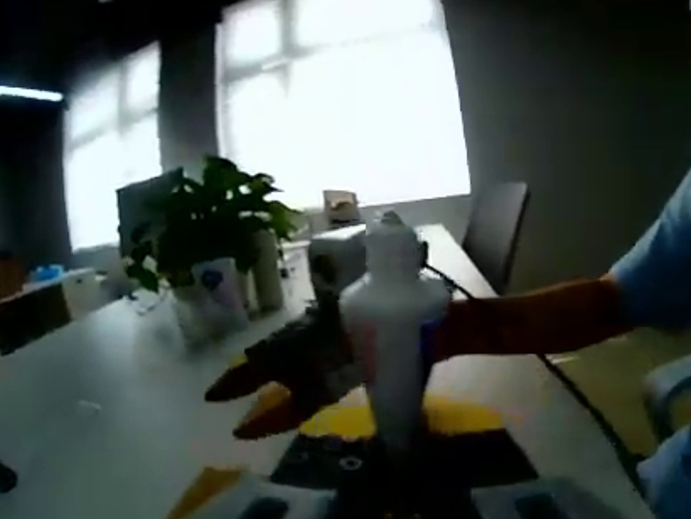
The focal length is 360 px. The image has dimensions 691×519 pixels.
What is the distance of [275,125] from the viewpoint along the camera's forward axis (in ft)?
8.198

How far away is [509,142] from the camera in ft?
6.854

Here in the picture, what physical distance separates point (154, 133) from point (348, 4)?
6.493ft

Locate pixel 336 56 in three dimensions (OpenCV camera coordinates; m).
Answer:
(-0.117, -1.481, 2.300)

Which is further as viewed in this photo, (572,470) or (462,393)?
(462,393)

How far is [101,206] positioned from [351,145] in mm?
2700

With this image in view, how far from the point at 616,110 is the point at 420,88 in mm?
1456

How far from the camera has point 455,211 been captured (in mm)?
2326

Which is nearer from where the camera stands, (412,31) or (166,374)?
(166,374)

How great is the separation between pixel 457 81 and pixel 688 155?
1955 mm

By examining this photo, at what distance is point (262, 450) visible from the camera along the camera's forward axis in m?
0.295

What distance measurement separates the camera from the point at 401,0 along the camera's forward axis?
2096 millimetres

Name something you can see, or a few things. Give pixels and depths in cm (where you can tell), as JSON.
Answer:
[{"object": "leafy potted plant", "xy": [199, 233], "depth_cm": 74.1}, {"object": "soft white toothpaste tube", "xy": [390, 331]}, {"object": "office chair", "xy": [494, 233], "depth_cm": 107.6}]

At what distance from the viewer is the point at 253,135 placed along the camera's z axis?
2.549 m

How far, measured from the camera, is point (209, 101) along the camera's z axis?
251.3 cm

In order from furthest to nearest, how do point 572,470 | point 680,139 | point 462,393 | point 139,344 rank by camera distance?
point 680,139, point 139,344, point 462,393, point 572,470

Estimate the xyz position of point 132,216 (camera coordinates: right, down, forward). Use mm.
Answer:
(-1778, -321, 2521)

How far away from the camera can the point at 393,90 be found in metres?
2.260
